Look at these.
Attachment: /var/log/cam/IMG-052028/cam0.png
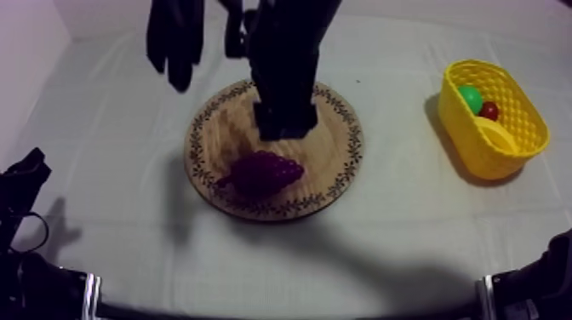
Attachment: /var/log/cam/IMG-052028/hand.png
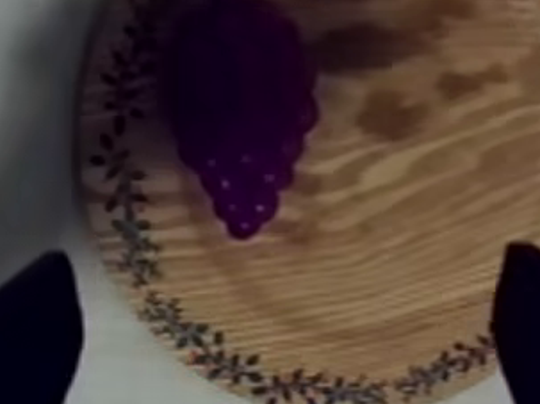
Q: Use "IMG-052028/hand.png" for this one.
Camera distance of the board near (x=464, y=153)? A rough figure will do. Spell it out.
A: Thirty-six centimetres.
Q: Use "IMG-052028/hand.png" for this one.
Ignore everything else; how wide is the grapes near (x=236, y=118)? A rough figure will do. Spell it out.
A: Seven centimetres.
